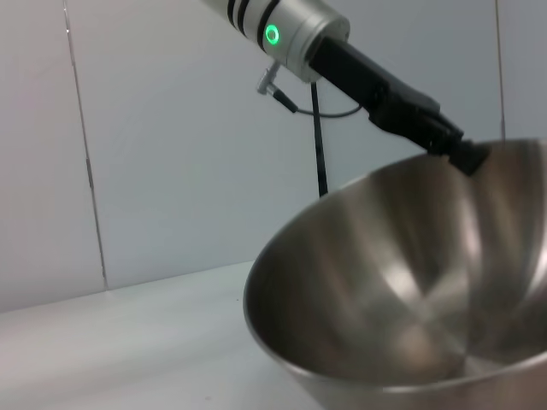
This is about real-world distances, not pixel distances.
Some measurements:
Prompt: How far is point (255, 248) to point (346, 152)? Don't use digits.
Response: Twenty-three centimetres

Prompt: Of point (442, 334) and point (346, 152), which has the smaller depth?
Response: Point (442, 334)

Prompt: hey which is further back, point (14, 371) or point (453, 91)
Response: Point (453, 91)

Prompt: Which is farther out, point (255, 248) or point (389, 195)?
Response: Point (255, 248)

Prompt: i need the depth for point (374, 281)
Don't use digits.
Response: Forty-four centimetres

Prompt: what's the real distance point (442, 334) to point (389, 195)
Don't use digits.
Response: Twelve centimetres

